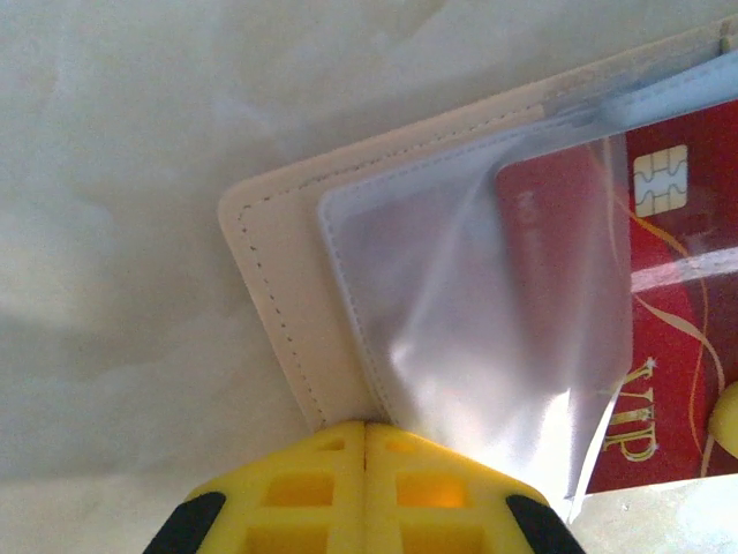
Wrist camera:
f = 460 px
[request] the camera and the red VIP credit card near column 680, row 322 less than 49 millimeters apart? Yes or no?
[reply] No
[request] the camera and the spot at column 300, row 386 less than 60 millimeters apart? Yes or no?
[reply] No
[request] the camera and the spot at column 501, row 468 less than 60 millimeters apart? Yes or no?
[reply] No
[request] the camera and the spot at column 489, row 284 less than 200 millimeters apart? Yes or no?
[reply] Yes
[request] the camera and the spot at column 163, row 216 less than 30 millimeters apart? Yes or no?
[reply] No
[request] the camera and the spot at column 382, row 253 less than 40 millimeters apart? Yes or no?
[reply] No
